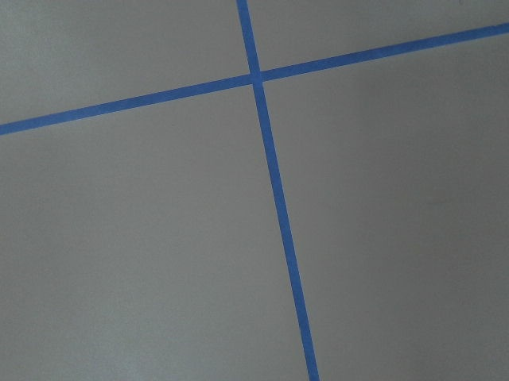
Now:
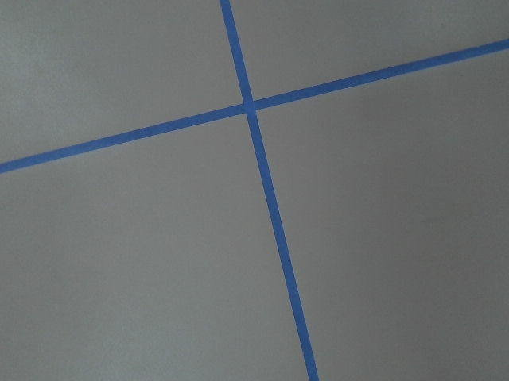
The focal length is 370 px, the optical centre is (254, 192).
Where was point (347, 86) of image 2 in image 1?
[358, 60]
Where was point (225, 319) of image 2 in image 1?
[222, 295]
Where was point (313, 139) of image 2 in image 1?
[321, 114]
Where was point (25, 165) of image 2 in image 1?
[19, 129]
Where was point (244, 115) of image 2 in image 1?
[250, 86]
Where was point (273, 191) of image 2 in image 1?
[277, 167]
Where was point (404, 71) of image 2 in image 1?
[418, 47]
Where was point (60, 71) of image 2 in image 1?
[59, 31]
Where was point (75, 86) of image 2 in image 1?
[74, 48]
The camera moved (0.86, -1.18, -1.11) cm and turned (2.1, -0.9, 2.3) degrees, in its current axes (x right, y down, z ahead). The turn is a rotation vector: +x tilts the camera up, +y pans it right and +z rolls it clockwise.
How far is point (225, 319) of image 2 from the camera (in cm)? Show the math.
Match in image 1: (222, 295)
Lens distortion: small
With the camera's turn undone = (222, 295) rotated by (-2.1, 0.9, -2.3) degrees = (232, 311)
Parallax in y = 311 − 319 = -8 px, too small to triangulate
Depth ≈ 38.4 cm
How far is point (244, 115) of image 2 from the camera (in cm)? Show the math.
Match in image 1: (250, 86)
Lens distortion: small
With the camera's turn undone = (250, 86) rotated by (-2.1, 0.9, -2.3) degrees = (252, 101)
Parallax in y = 101 − 115 = -14 px
Pixels from centre = 101 − 192 = -91 px
Depth = (focal length × move down − pixels from centre × move ahead) ÷ parallax = (370 × (-1.18) − (-91) × (-1.11)) ÷ (-14) = (-436.6 − 101.01) ÷ (-14) = -537.61 ÷ (-14) = 38.4 cm
